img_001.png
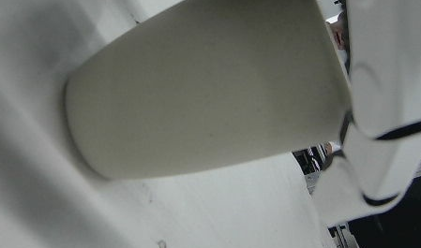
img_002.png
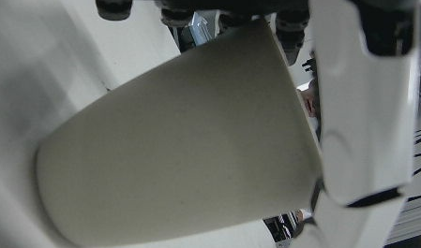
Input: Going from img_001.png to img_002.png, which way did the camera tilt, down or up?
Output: up
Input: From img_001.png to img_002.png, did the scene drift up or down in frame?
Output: down
